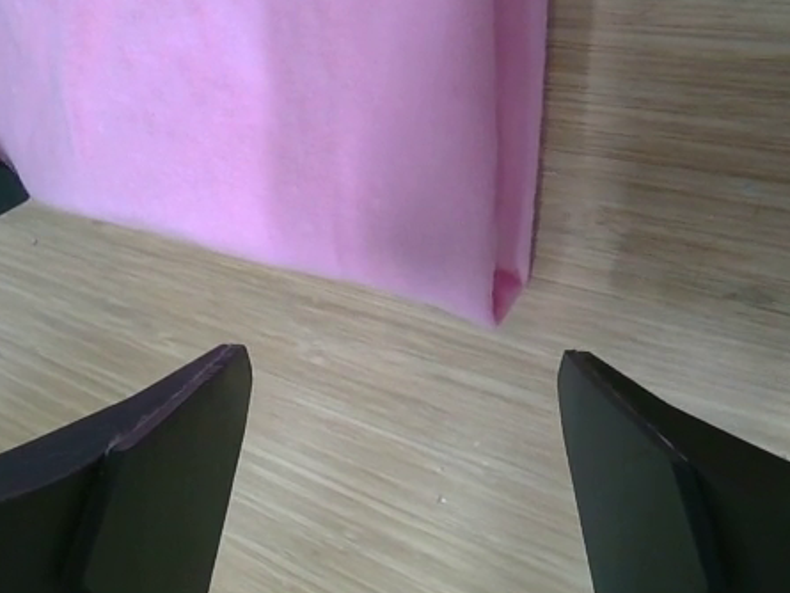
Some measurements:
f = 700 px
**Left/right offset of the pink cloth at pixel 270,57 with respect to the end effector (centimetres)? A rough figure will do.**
left: 3 cm

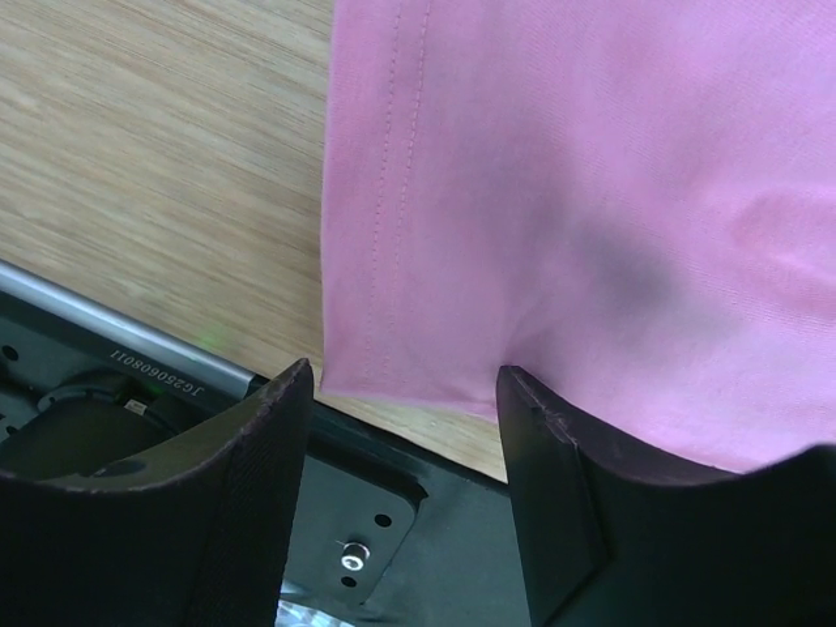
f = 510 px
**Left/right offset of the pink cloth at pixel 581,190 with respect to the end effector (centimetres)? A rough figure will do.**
right: 4 cm

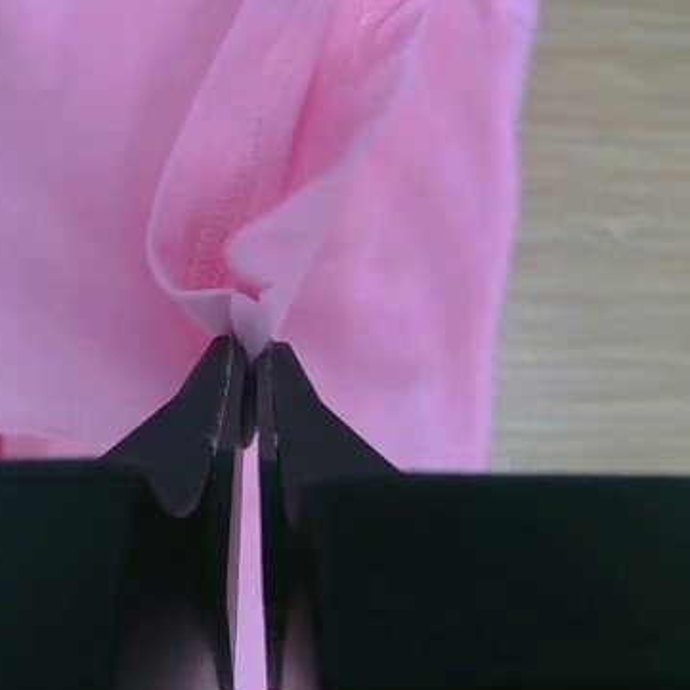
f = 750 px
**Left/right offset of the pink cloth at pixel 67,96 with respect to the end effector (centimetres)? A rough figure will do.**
left: 5 cm

